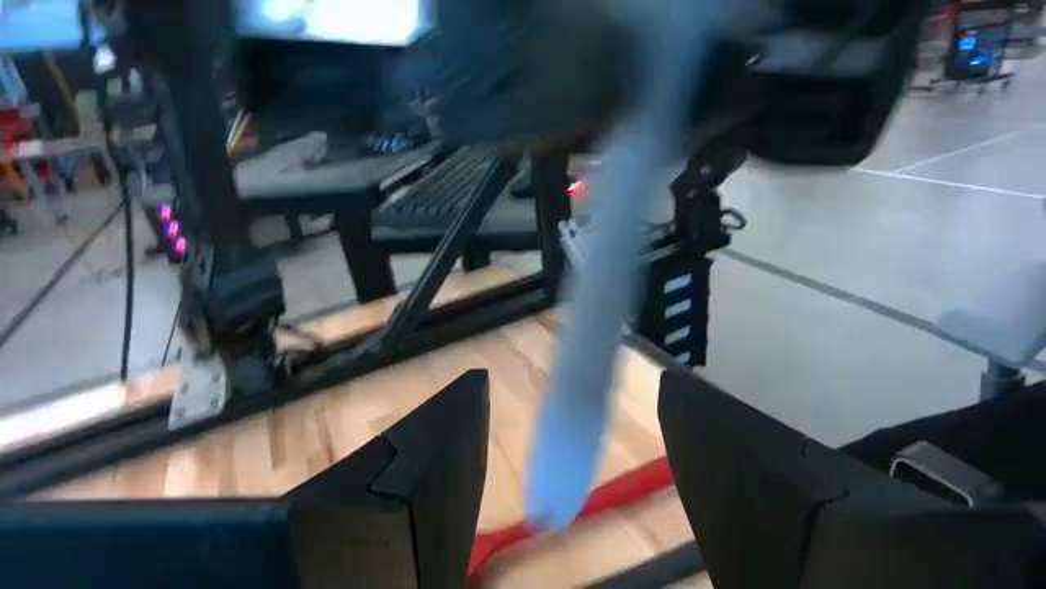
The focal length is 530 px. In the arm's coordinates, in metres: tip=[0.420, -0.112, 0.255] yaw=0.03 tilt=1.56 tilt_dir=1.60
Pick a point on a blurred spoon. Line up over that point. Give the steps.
Blurred spoon: pixel (597, 311)
Where the gripper would land: (576, 391)
Offset right in the picture ~ 0.006 m
Offset up in the picture ~ -0.001 m
Picture right, in the arm's axes = (cos(yaw), sin(yaw)) = (cos(0.03), sin(0.03)) = (1.000, 0.030)
Picture up, in the arm's axes = (-sin(yaw), cos(yaw)) = (-0.030, 1.000)
Move = offset right * picture right + offset up * picture up = 0.006 * (1.000, 0.030) + (-0.001) * (-0.030, 1.000) = (0.006, -0.001) m
Goal = tip + move = (0.420, -0.112) + (0.006, -0.001) = (0.426, -0.113) m
Length of the move = sqrt(0.006**2 + (-0.001)**2) = 0.006 m
Lined up before moving (within 0.02 m)? 0.006 < 0.02, so yes
